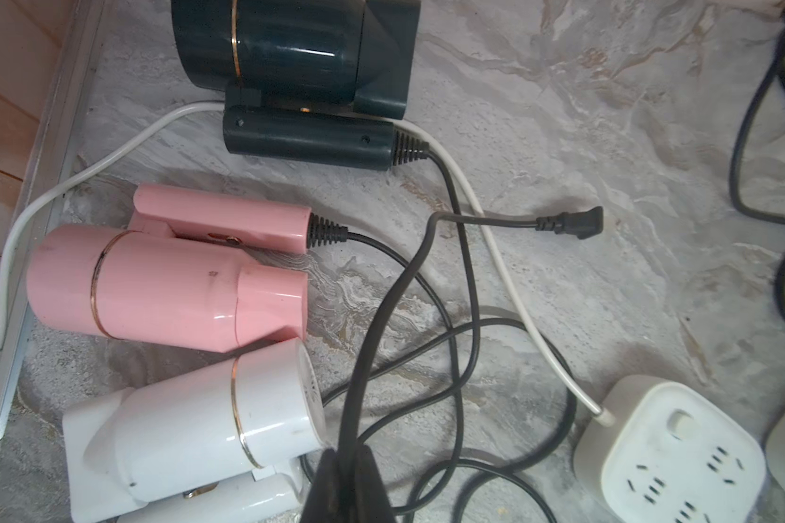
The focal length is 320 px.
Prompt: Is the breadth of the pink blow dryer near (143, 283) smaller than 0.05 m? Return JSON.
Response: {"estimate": false}

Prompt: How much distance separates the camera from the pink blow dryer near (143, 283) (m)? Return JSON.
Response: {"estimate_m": 0.180}

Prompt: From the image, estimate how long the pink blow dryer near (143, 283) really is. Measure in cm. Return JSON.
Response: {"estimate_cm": 15.3}

